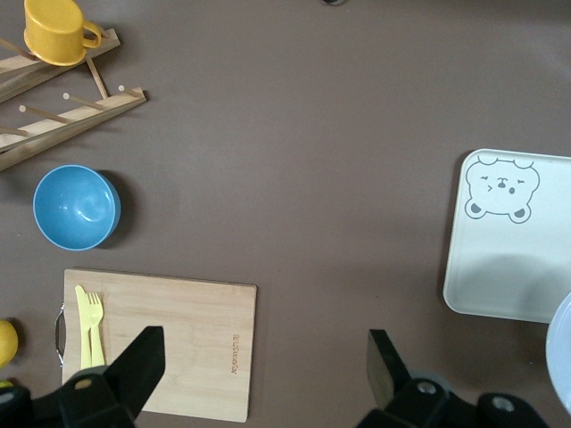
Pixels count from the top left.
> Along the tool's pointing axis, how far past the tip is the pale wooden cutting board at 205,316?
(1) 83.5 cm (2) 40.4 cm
2
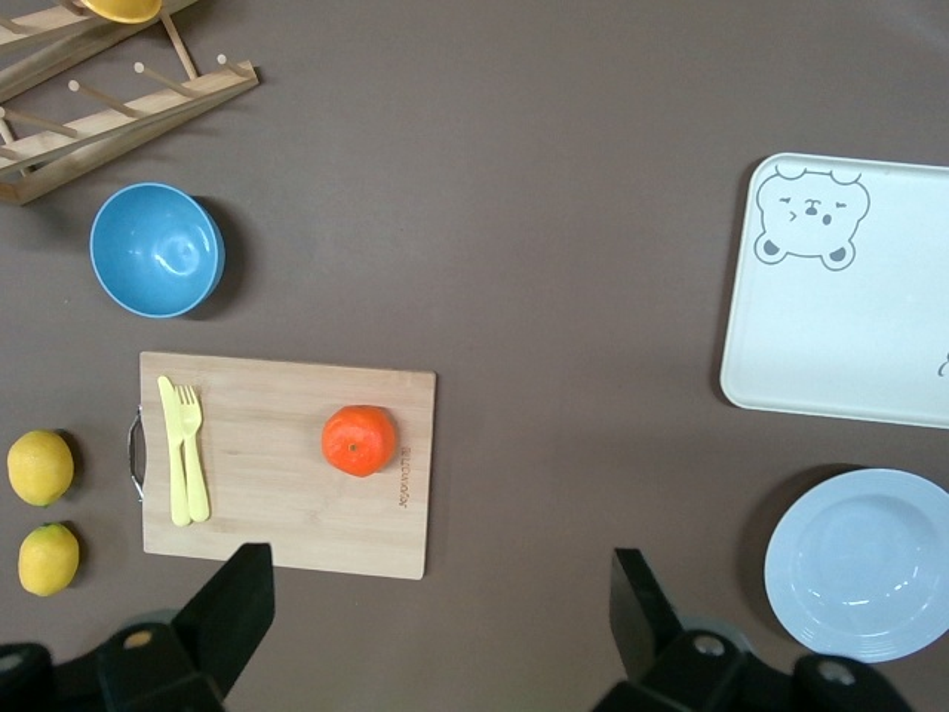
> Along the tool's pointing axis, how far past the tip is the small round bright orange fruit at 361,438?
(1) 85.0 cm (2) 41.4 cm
2
